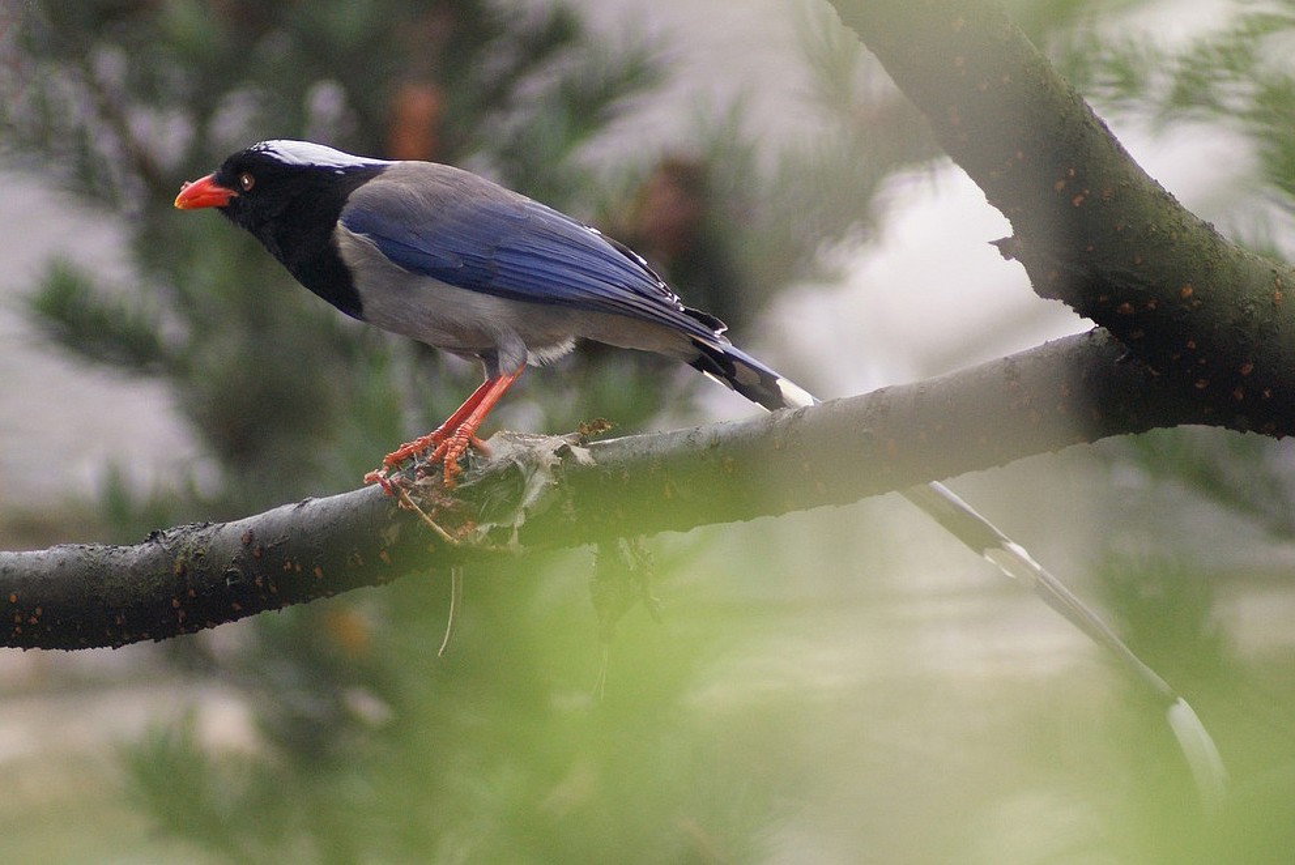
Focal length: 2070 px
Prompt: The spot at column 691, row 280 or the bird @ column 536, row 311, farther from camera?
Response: The spot at column 691, row 280

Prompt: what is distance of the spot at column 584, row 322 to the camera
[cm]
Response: 103.1 centimeters

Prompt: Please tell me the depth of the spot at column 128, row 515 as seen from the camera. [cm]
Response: 137.3 centimeters

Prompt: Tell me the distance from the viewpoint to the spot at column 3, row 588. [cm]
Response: 81.0 centimeters

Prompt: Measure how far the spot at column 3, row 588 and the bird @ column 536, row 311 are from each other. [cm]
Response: 32.0 centimeters

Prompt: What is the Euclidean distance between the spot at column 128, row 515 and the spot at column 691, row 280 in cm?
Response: 40.6 centimeters

